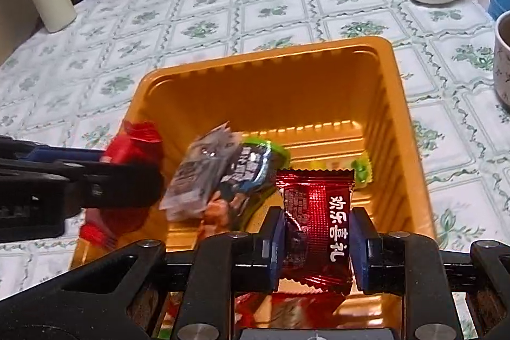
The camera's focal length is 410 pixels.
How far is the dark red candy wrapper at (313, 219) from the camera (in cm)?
14.8
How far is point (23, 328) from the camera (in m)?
0.05
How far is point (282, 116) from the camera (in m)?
0.35
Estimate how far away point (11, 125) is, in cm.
44.5
